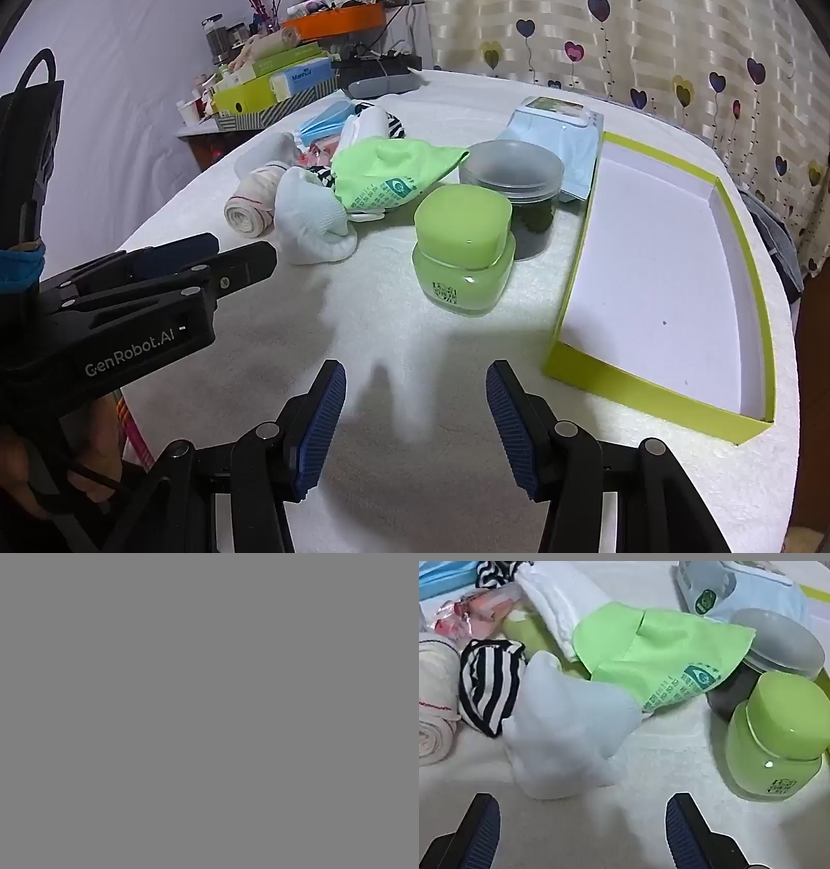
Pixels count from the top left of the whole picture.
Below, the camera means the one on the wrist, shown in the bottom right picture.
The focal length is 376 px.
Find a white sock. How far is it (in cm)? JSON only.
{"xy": [563, 731], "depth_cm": 16.3}
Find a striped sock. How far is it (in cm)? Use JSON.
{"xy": [490, 688], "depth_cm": 21.3}
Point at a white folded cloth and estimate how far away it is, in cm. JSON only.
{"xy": [563, 597], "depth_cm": 22.8}
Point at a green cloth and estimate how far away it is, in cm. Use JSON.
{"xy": [648, 652], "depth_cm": 20.5}
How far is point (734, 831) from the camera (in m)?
0.179
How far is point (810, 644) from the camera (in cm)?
21.3
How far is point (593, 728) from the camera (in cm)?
16.7
